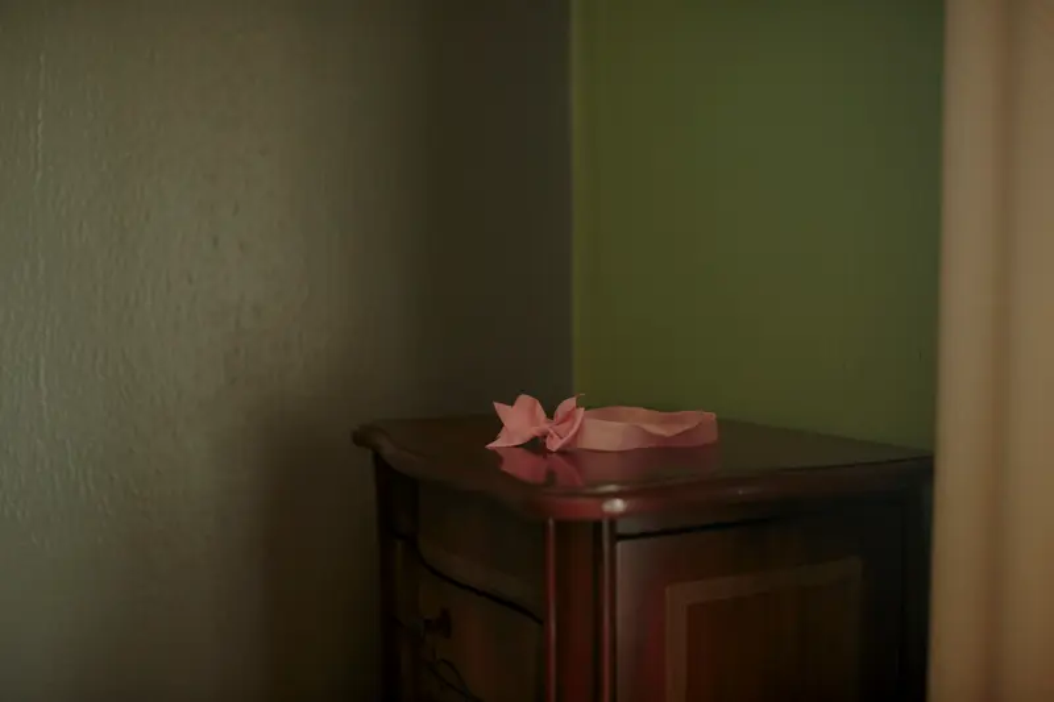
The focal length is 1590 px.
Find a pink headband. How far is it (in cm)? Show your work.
Pixel: (601, 427)
Edges: (503, 424), (714, 430)
Apparent size = √((714 − 503)² + (430 − 424)²) = 211 px
Actual size ≈ 18.0 cm
Depth = focal length × actual size ÷ apparent size = 1590 × 18.0 ÷ 211 = 135.6 cm
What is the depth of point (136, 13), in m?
1.735
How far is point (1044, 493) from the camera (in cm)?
115.1
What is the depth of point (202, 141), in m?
1.768
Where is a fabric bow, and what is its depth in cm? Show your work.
Pixel: (538, 423)
Edges: (503, 426), (584, 416)
Apparent size = √((584 − 503)² + (426 − 416)²) = 82 px
Actual size ≈ 7.0 cm
Depth = focal length × actual size ÷ apparent size = 1590 × 7.0 ÷ 82 = 135.7 cm
